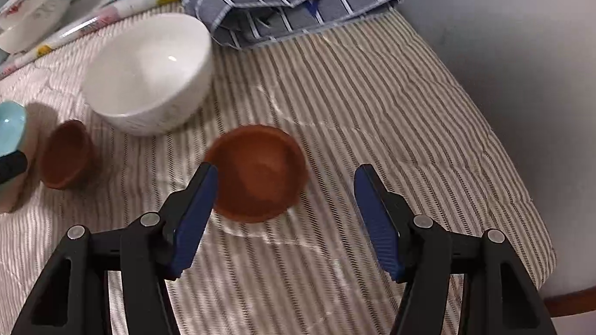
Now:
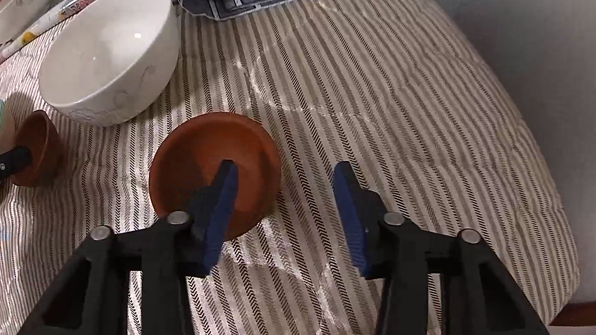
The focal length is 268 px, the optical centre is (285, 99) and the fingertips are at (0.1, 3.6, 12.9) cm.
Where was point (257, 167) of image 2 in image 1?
[284, 169]
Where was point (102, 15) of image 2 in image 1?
[138, 38]
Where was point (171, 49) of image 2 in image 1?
[208, 72]
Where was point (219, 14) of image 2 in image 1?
[240, 43]
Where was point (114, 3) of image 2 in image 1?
[149, 28]
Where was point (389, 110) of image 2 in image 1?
[381, 124]
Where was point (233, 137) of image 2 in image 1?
[266, 146]
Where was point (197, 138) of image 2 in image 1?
[235, 147]
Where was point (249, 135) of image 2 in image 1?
[280, 144]
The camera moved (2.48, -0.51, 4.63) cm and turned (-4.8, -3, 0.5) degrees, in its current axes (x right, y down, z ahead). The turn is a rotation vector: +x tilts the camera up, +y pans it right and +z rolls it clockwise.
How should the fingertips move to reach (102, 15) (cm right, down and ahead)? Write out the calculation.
Match in image 1: (138, 38)
Lens distortion: too large to triangulate
Depth by eye ≈ 18.3 cm
Right of the camera ≈ -15.9 cm
Down from the camera ≈ -7.3 cm
From the fingertips = (right, down, depth) - fingertips = (-15.9, -7.3, 18.3) - (0.1, 3.6, 12.9) = (-16.0, -10.9, 5.4) cm
Between the fingers? no
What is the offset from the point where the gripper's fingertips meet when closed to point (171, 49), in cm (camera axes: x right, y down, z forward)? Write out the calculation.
Match in image 1: (208, 72)
Lens distortion: too large to triangulate
Depth by eye ≈ 16.1 cm
Right of the camera ≈ -7.4 cm
Down from the camera ≈ -3.3 cm
From the fingertips = (right, down, depth) - fingertips = (-7.4, -3.3, 16.1) - (0.1, 3.6, 12.9) = (-7.5, -6.9, 3.2) cm
Between the fingers? no
